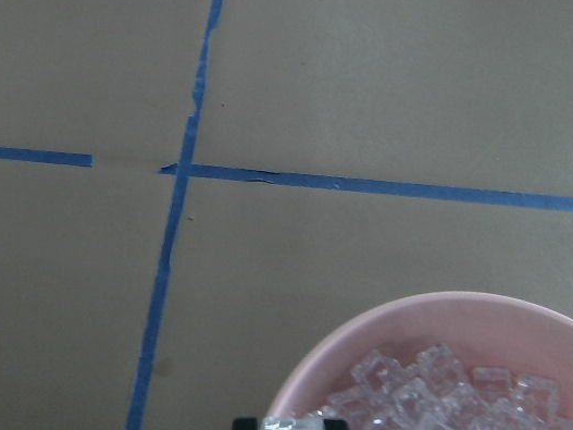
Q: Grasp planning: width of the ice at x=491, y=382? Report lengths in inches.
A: 0.8 inches.
